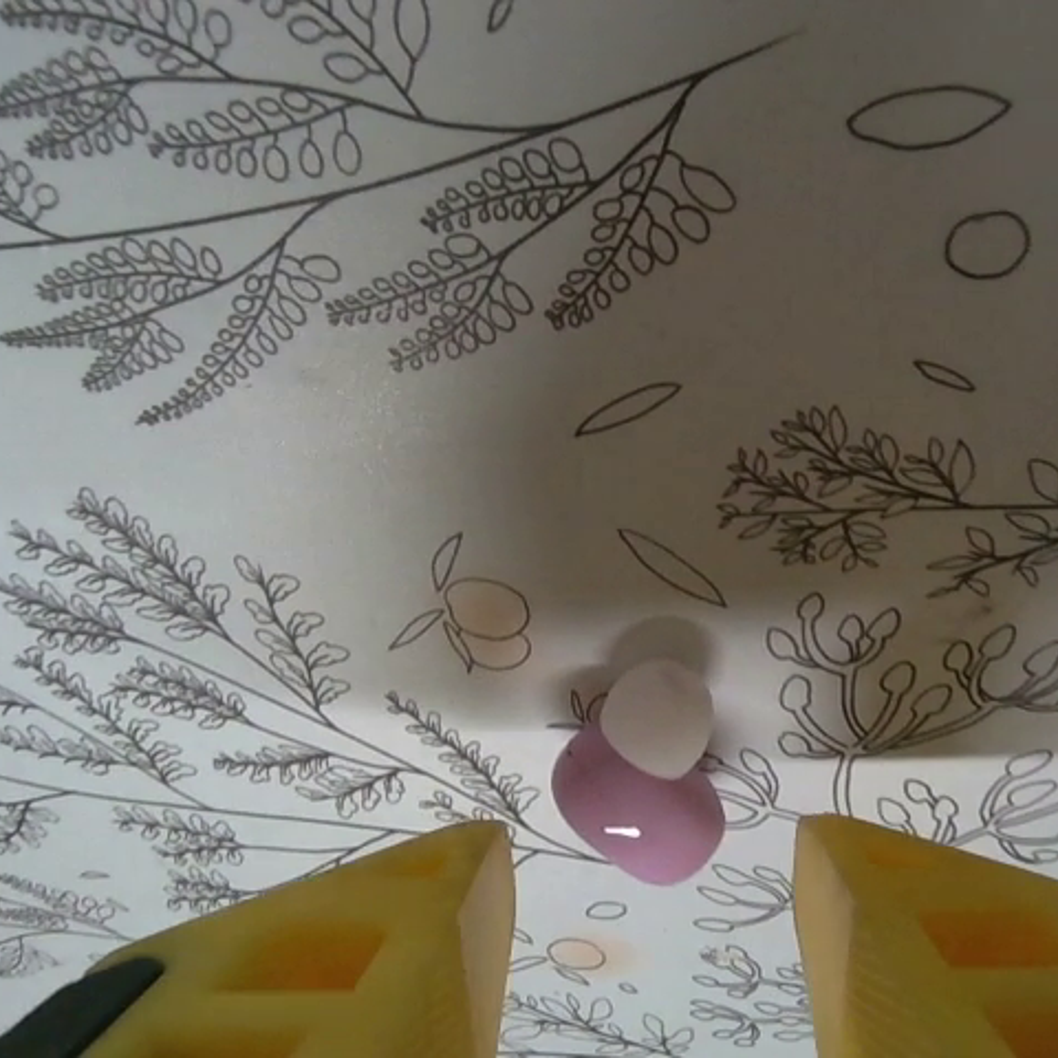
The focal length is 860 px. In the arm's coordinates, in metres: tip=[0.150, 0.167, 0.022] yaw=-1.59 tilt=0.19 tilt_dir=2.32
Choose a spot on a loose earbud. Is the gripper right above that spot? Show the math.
Loose earbud: pixel (638, 807)
Where the gripper would land: (658, 825)
Gap right in the picture ≈ -0.003 m
Gap up in the picture ≈ 0.002 m
Picture right, in the arm's axes = (cos(yaw), sin(yaw)) = (cos(-1.59), sin(-1.59)) = (-0.019, -1.000)
Picture up, in the arm's axes = (-sin(yaw), cos(yaw)) = (1.000, -0.019)
Move = gap right · picture right + gap up · picture up = -0.003 · (-0.019, -1.000) + 0.002 · (1.000, -0.019) = (0.002, 0.003) m
New position = tip + move = (0.150, 0.167) + (0.002, 0.003) = (0.152, 0.170) m
Length of the move = √(0.002² + 0.003²) = 0.004 m
Lined up (within 0.02 m)? 0.004 < 0.02, so yes
